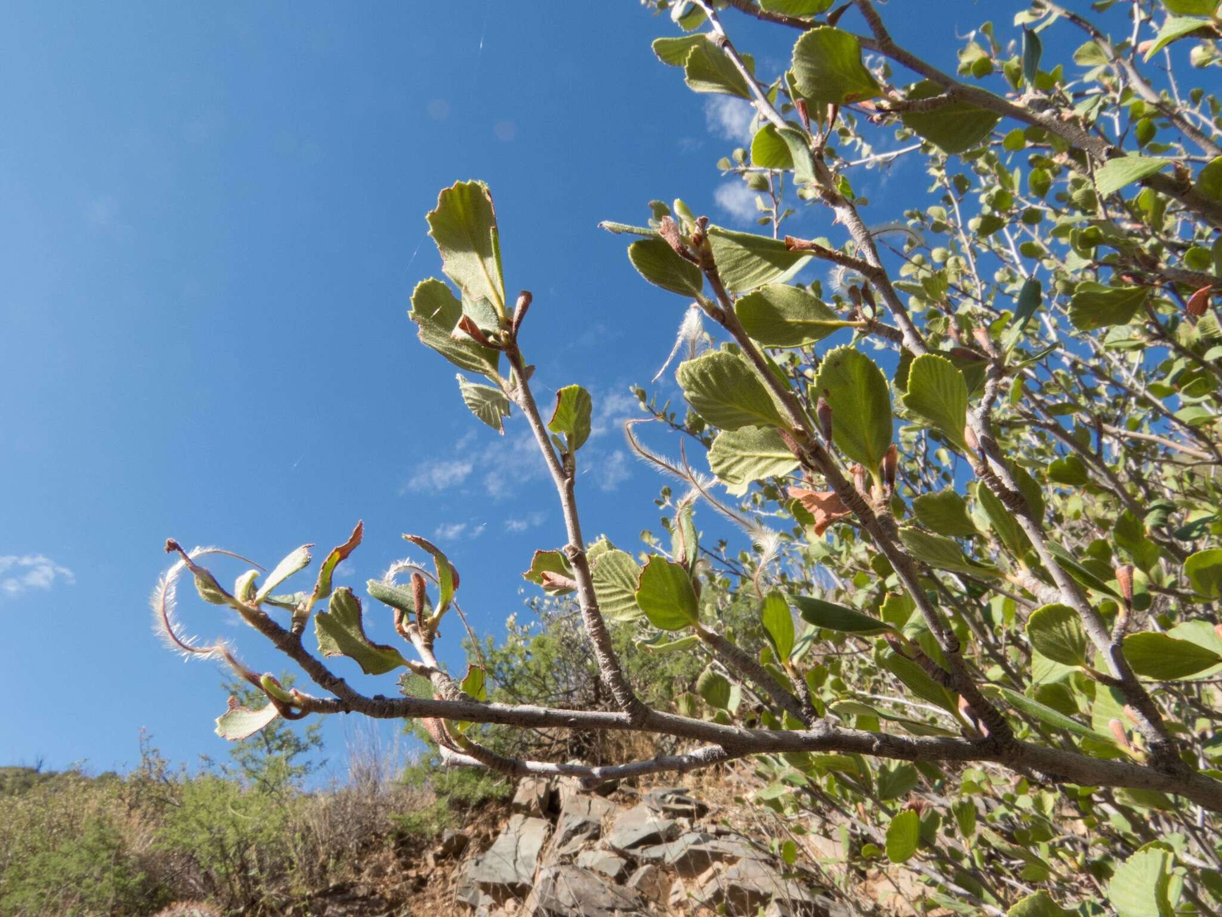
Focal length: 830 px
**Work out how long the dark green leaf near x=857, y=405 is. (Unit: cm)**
2.2 centimeters.

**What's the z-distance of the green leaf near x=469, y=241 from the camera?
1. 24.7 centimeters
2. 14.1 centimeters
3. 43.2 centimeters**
2.

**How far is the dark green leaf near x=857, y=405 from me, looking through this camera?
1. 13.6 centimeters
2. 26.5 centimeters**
1.

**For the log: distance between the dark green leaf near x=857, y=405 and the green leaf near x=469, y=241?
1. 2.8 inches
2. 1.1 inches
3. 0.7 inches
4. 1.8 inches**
1.

